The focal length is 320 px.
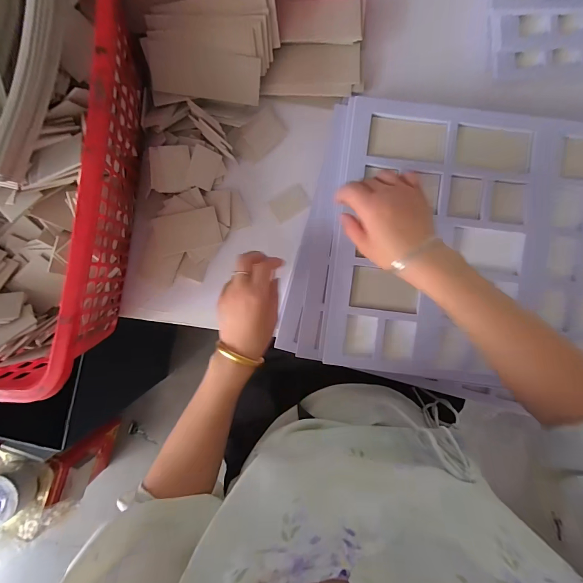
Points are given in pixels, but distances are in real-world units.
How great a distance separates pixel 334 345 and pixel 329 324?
29 millimetres

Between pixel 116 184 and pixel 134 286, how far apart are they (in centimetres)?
14.9

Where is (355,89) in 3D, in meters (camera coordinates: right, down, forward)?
(0.090, -0.281, 0.445)

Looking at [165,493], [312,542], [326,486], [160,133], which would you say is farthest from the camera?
[160,133]

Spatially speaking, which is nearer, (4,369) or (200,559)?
(200,559)

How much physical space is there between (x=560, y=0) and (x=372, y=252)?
421mm

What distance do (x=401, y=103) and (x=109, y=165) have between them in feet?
1.196

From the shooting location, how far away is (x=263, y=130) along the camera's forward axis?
46.1 centimetres

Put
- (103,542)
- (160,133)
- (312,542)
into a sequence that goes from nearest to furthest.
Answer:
(312,542)
(103,542)
(160,133)

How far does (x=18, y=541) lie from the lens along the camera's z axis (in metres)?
0.894

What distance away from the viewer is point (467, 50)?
0.447 meters

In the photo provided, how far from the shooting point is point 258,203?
0.472 m

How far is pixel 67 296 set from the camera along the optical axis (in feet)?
1.013

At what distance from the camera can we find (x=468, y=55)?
0.448 metres

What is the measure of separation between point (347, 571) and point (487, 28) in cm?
62.0

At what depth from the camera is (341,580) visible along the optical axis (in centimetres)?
18.9

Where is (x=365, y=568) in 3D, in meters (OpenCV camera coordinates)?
(0.045, 0.170, 0.197)

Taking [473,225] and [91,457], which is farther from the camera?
[91,457]

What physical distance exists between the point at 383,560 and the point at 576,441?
19.9 centimetres

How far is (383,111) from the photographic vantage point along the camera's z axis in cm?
41.1

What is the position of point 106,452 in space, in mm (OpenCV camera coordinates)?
(-708, 615, 1224)

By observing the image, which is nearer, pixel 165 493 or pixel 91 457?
pixel 165 493

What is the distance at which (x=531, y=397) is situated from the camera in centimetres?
30.5
